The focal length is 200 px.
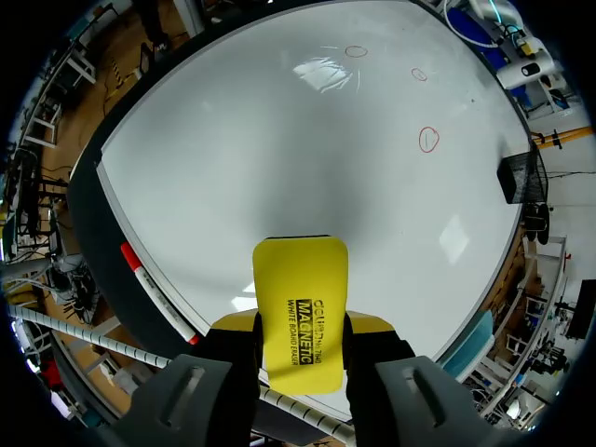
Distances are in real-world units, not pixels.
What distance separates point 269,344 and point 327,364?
0.034 m

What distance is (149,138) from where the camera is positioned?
0.164 metres

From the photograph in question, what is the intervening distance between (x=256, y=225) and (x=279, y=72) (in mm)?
181

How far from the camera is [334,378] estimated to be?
0.289ft

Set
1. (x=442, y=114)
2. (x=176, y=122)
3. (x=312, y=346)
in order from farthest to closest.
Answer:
(x=442, y=114) → (x=176, y=122) → (x=312, y=346)

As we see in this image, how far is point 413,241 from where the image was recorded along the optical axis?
0.193 m

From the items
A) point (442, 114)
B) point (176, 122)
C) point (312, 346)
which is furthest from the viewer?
point (442, 114)

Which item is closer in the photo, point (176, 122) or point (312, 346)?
point (312, 346)

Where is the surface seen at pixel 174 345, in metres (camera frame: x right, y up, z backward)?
(-0.158, -0.145, -0.171)

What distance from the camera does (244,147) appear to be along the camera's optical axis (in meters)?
0.175

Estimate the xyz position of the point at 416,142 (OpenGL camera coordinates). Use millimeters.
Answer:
(137, 102, -191)

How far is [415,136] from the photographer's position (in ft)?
0.628

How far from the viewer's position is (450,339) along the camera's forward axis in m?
0.205

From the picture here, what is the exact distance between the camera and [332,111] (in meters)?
0.182

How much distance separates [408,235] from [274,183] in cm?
15.0

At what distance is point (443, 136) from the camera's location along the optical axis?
0.642 ft

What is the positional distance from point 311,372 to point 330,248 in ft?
0.236

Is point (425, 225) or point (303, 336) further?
point (425, 225)

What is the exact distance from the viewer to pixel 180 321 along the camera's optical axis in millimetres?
170

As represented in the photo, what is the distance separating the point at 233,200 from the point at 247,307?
0.345 ft

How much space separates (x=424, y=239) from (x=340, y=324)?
0.533 feet

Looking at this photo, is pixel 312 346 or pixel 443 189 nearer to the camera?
pixel 312 346

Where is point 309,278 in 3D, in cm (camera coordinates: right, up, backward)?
(0.3, -2.4, -9.0)
